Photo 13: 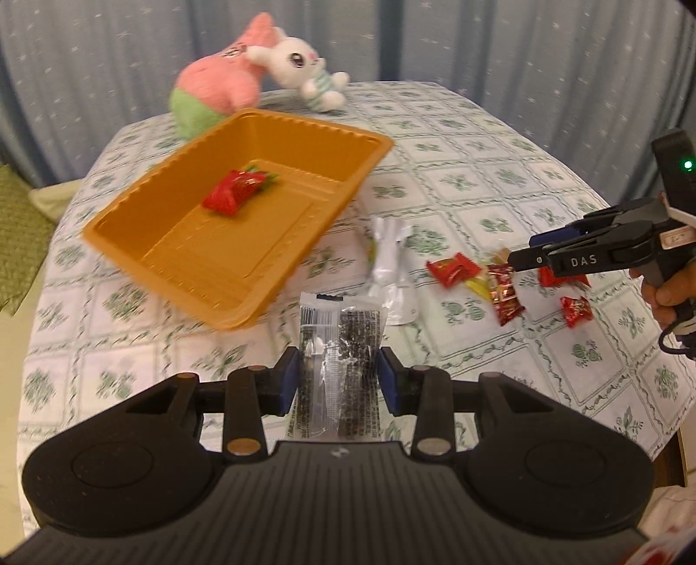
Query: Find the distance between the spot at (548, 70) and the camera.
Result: 64.9 centimetres
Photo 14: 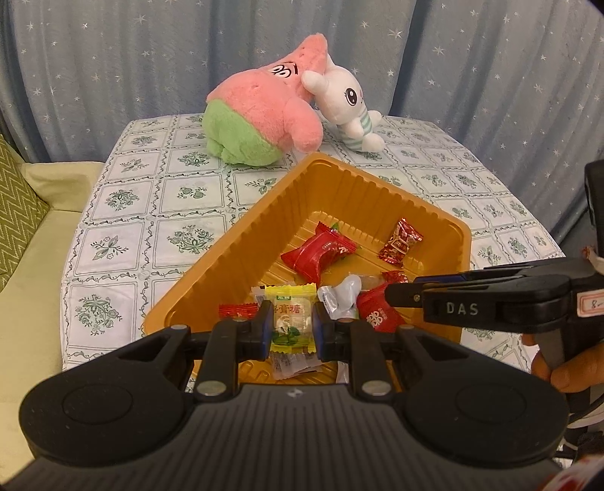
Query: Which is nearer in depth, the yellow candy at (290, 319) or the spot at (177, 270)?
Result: the yellow candy at (290, 319)
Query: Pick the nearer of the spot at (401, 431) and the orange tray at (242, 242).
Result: the spot at (401, 431)
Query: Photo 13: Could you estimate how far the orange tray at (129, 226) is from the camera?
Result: 27.8 centimetres
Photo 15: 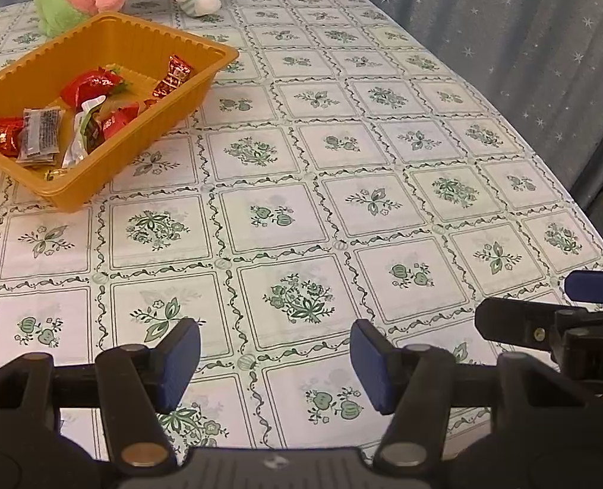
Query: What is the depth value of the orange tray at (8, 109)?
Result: 39.5 centimetres
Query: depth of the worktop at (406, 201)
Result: 43.0 centimetres
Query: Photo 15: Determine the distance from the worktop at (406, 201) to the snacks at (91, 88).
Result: 36.6 centimetres
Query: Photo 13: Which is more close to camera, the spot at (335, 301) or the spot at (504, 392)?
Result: the spot at (504, 392)
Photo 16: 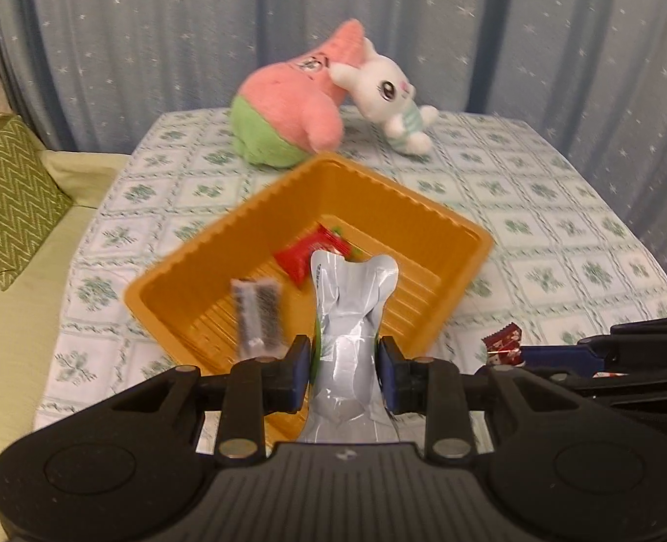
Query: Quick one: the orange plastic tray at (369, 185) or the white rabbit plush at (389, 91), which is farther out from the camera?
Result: the white rabbit plush
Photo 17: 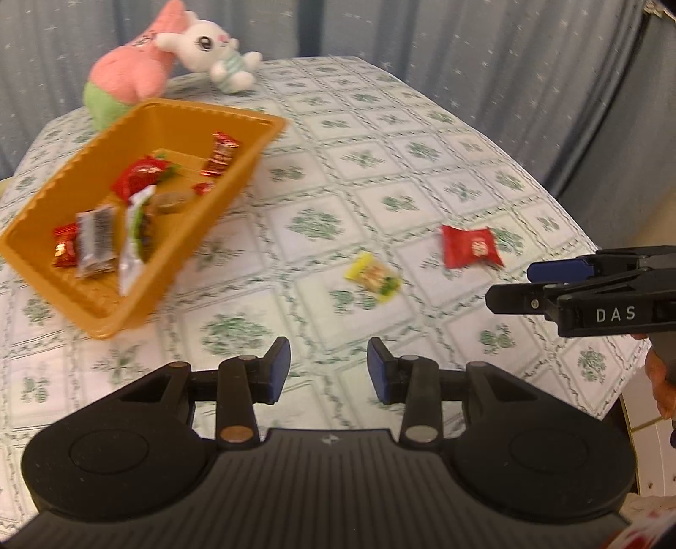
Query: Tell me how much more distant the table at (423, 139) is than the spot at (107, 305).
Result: 20.4 centimetres
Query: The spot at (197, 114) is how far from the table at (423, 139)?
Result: 31.6 centimetres
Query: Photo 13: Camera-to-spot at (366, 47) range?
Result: 61.8 centimetres
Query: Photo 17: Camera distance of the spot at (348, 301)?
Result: 25.8 centimetres
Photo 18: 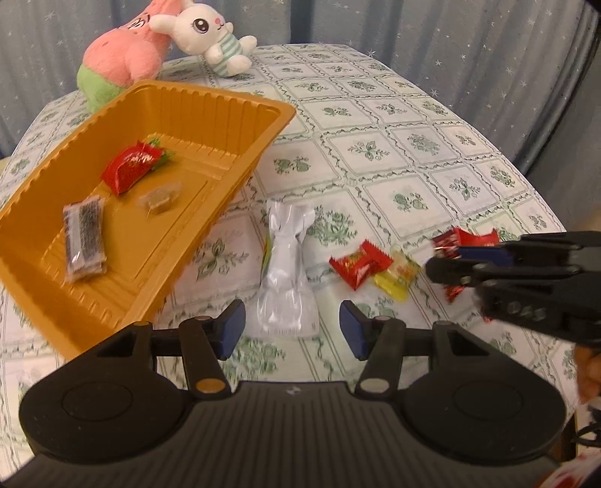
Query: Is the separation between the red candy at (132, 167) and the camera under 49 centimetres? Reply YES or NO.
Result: YES
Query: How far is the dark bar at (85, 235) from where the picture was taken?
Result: 19.8 centimetres
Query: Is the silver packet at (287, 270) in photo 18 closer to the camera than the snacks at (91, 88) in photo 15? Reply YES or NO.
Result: YES
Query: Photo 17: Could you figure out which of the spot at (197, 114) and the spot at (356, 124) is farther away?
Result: the spot at (356, 124)
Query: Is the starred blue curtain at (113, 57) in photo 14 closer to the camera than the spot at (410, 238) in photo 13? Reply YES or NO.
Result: NO
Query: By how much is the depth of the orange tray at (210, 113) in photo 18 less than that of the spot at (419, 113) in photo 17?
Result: 21.0 centimetres
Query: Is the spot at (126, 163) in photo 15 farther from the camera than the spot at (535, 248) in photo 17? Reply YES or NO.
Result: YES
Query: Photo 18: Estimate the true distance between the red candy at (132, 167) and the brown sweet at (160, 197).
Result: 5.3 centimetres
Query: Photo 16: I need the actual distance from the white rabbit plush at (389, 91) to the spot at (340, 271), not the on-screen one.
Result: 39.4 centimetres
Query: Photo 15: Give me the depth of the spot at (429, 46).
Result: 101.1 centimetres
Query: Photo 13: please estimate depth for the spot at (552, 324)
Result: 25.2 centimetres
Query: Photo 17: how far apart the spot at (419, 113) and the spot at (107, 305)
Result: 52.5 centimetres
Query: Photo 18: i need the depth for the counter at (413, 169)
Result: 31.1 centimetres
